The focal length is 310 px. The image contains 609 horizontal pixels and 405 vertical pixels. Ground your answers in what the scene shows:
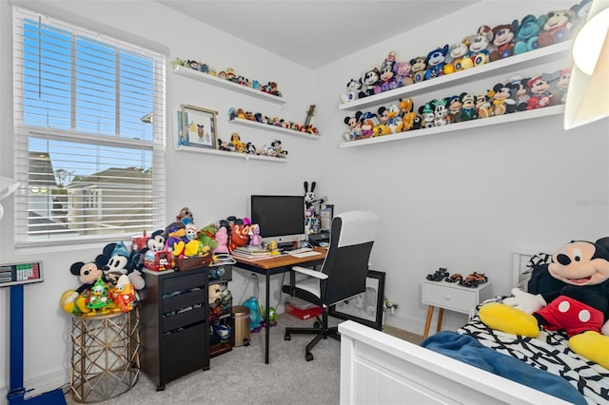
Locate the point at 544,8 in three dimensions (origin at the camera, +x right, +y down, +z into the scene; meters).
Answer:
(1.61, -1.30, 2.08)

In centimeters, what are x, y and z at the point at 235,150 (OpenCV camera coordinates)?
(-62, -46, 277)

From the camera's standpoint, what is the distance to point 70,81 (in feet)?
6.43

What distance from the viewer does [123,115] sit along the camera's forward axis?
7.18ft

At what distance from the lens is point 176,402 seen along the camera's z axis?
175cm

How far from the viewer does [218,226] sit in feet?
8.70

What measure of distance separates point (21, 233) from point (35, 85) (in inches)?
34.6

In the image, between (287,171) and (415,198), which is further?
(287,171)

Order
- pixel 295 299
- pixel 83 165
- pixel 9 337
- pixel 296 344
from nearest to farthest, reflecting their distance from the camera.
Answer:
pixel 9 337 → pixel 83 165 → pixel 296 344 → pixel 295 299

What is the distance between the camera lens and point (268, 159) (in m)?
3.02

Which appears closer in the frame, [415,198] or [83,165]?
[83,165]

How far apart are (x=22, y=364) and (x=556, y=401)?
7.61 feet

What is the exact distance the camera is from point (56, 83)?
1906 millimetres

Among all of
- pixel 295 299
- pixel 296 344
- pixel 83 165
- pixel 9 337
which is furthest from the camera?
pixel 295 299

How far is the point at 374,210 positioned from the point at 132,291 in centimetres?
213

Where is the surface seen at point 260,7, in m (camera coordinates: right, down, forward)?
(-0.34, -1.51, 2.39)

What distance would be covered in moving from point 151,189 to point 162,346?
3.67 feet

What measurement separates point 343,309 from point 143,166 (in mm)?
2202

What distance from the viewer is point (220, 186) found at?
2.72 meters

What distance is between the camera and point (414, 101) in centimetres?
273

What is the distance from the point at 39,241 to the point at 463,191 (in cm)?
293

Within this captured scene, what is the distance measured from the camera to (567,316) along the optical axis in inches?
59.2

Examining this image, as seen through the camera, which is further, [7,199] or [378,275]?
[378,275]
